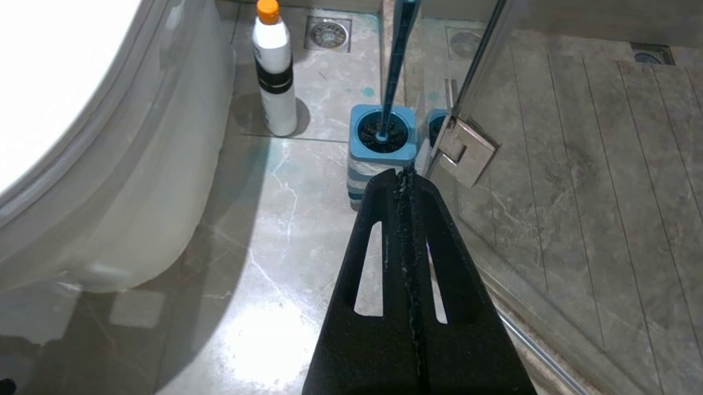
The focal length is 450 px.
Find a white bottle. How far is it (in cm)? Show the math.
Position in the image: (273, 52)
Endpoints: (256, 68), (292, 64)
Span in pixels = √((292 − 256)² + (68 − 64)²) = 36 px
Real span ≈ 5.2 cm
Depth = focal length × real span ÷ span in pixels = 450 × 5.2 ÷ 36 = 65.0 cm
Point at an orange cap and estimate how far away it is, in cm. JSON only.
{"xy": [266, 5], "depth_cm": 59.4}
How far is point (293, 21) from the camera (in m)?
0.893
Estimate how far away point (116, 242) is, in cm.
50.2
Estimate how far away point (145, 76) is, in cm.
38.4
